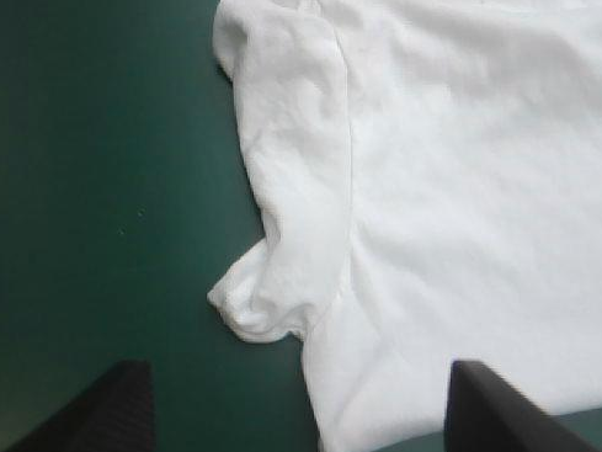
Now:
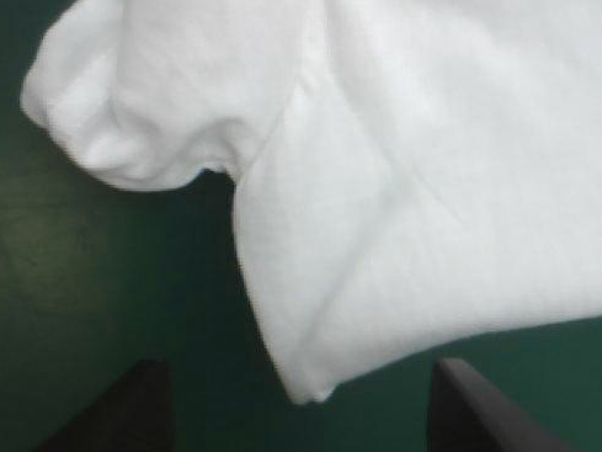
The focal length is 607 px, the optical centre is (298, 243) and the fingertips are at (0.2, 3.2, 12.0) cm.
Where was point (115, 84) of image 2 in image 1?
[256, 288]
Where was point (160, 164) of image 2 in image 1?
[271, 324]
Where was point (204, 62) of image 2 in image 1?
[299, 278]
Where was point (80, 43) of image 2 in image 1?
[245, 269]
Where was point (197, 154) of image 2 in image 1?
[288, 322]
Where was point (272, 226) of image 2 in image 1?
[322, 358]
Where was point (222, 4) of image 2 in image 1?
[309, 256]
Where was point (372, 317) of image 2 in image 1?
[370, 416]
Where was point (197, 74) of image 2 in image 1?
[295, 283]
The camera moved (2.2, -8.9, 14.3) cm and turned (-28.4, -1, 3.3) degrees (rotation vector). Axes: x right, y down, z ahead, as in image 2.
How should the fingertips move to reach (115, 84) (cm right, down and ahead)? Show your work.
Same point in image 1: (256, 288)
Lens distortion: small
Corrected for the turn = (256, 288) rotated by (28.4, 1, -3.3) degrees = (257, -27)
Disparity in x = 257 - 115 = 142 px
Pixels from centre = 257 - 298 = -41 px
Depth = (focal length × move right - pixels from centre × move ahead) / disparity = (607 × 2.2 - (-41) × 14.3) / 142 = (1335.4 - (-586.3)) / 142 = 1921.7 / 142 = 13.5 cm
Right of the camera = (x - centre x) × depth / focal length = (115 - 298) × 13.5 / 607 = -4.1 cm
Down from the camera = (y - centre y) × depth / focal length = (84 - 243) × 13.5 / 607 = -3.5 cm
Offset = (right, down, depth) - fingertips = (-4.1, -3.5, 13.5) - (0.2, 3.2, 12.0) = (-4.3, -6.7, 1.5) cm
Is that point where the fingertips would close? no
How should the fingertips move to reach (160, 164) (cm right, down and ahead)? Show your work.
Same point in image 1: (271, 324)
Lens distortion: small
Corrected for the turn = (271, 324) rotated by (28.4, 1, -3.3) degrees = (276, 14)
Disparity in y = 14 - 164 = -150 px
Pixels from centre = 14 - 243 = -229 px
Depth = (focal length × move down - pixels from centre × move ahead) / disparity = (607 × (-8.9) - (-229) × 14.3) / (-150) = (-5402.3 - (-3274.7)) / (-150) = -2127.6 / (-150) = 14.2 cm
Right of the camera = (x - centre x) × depth / focal length = (160 - 298) × 14.2 / 607 = -3.2 cm
Down from the camera = (y - centre y) × depth / focal length = (164 - 243) × 14.2 / 607 = -1.8 cm
Offset = (right, down, depth) - fingertips = (-3.2, -1.8, 14.2) - (0.2, 3.2, 12.0) = (-3.4, -5.0, 2.2) cm
Is that point where the fingertips would close? no
